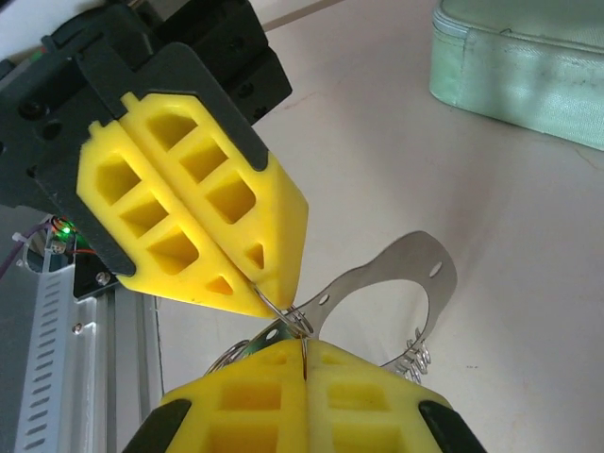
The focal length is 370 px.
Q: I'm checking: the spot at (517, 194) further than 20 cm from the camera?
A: Yes
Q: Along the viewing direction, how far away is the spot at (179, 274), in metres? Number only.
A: 0.093
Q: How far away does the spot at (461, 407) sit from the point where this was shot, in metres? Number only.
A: 0.244
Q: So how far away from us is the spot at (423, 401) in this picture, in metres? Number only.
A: 0.063
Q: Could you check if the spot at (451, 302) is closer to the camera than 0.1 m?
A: No
